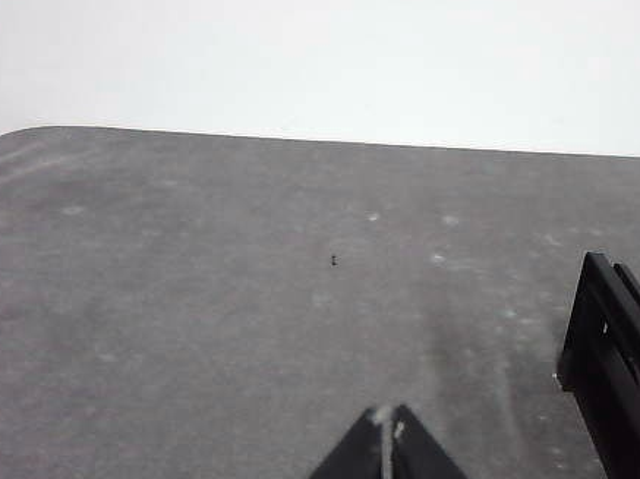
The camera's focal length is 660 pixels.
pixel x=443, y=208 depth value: 0.574 m
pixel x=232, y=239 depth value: 0.512 m
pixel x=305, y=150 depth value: 0.708 m
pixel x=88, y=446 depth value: 0.313 m
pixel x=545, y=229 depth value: 0.539 m
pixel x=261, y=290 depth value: 0.443 m
